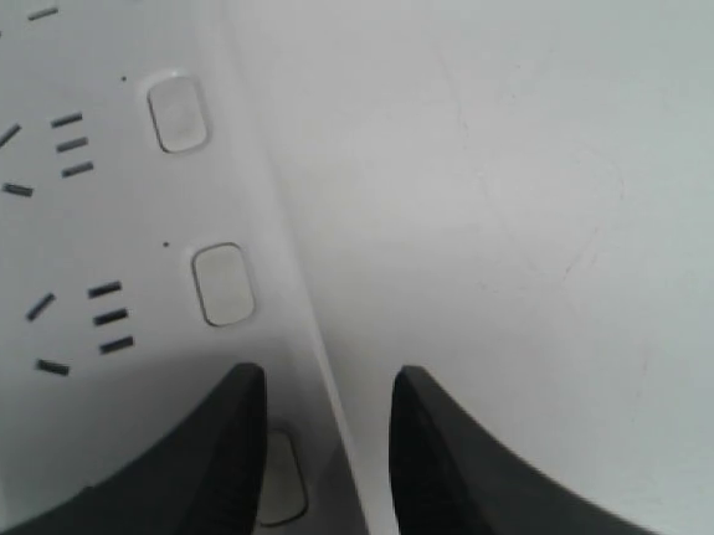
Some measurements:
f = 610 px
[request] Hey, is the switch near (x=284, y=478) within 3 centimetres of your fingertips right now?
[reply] Yes
